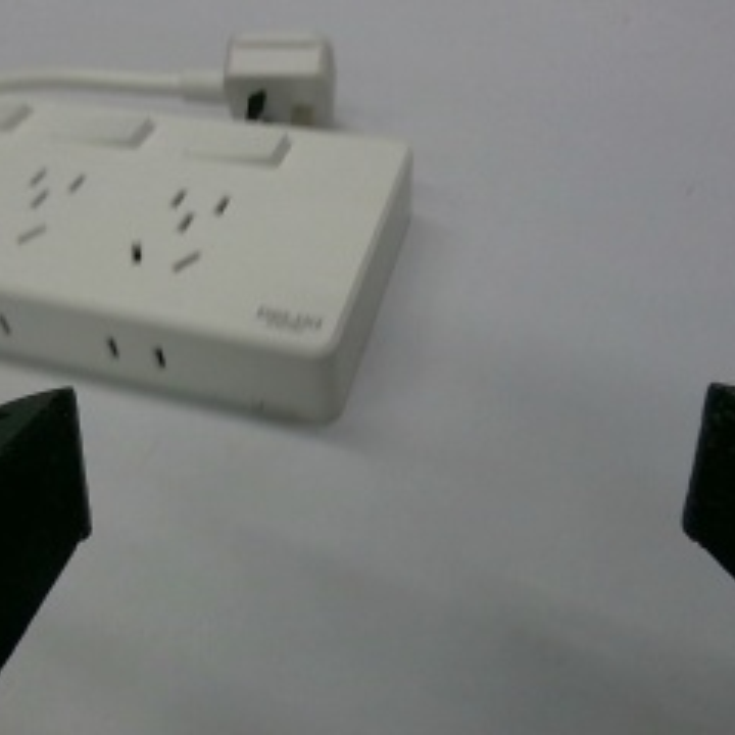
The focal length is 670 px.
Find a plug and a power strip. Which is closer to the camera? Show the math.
Plug: pixel (280, 68), depth ≈ 21.0 cm
Power strip: pixel (154, 252), depth ≈ 16.3 cm
Comparison: 16.3 < 21.0
Closer: power strip
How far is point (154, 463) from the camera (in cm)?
15.0
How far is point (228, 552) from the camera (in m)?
0.14
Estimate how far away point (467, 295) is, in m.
0.18
